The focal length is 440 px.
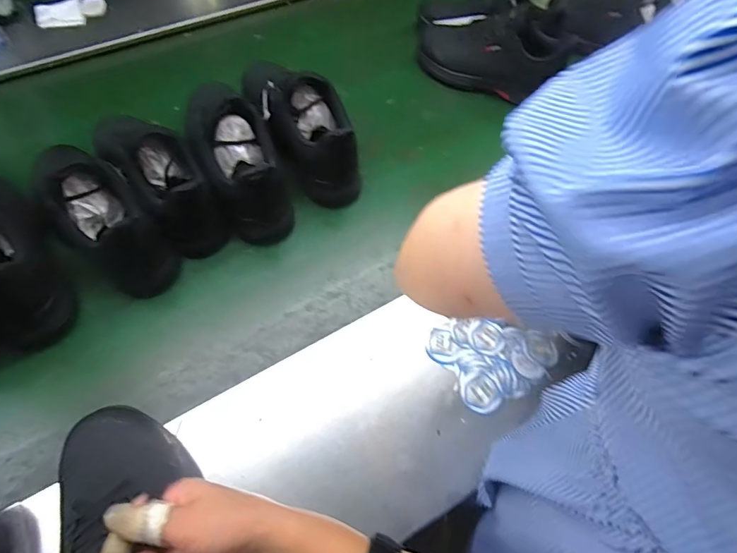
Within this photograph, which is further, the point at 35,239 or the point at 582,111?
the point at 35,239

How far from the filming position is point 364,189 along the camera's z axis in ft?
2.353

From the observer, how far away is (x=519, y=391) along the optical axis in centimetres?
54.4

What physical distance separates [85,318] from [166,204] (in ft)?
0.635

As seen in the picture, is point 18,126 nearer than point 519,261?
No

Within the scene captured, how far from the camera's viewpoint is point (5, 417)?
20.49 inches

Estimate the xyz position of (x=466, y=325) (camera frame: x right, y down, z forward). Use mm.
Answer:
(126, 63, 577)

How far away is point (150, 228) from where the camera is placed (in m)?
0.554

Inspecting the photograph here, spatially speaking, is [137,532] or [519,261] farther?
[137,532]

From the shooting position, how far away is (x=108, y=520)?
0.308 meters

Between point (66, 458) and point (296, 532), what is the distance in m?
0.283

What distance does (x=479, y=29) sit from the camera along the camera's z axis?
2.698 ft

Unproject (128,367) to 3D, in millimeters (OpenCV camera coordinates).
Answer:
(-319, 121, 574)

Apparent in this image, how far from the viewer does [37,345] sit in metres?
0.554

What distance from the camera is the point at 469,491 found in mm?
491

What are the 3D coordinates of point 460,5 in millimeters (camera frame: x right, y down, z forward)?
(184, -546, 875)

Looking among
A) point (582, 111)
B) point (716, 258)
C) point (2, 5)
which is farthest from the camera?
point (2, 5)

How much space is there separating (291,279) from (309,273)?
0.089 feet

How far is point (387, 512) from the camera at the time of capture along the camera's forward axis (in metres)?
0.474

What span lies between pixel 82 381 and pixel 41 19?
2.470 feet

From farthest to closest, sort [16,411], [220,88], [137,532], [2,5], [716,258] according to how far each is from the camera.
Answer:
[2,5] → [220,88] → [16,411] → [137,532] → [716,258]

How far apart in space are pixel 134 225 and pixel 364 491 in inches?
16.43

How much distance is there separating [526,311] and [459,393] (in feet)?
1.146
